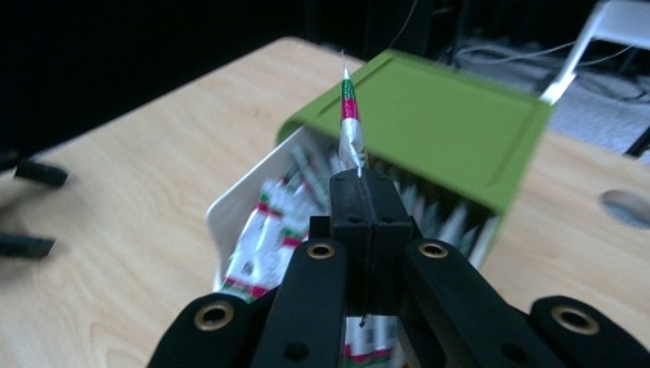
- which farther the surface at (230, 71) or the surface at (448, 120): surface at (230, 71)
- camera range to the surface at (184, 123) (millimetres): 437
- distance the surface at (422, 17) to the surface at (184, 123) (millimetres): 1265
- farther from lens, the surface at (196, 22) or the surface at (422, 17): surface at (422, 17)
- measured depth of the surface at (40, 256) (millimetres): 292
